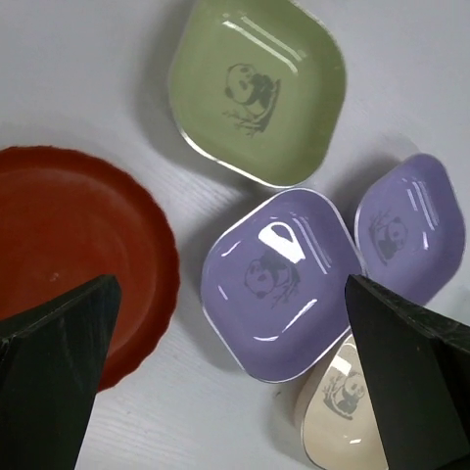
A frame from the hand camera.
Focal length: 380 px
What lateral offset do the fingertips have to make up to be aligned with the red plate @ <30, 220>? -> 13.7 cm to the left
is the light green plate @ <257, 87> left of the jaws
(Y/N) -> N
Say whether the lavender plate @ <276, 271> is less than 44 cm from the pincer tips. (Y/N) -> Y
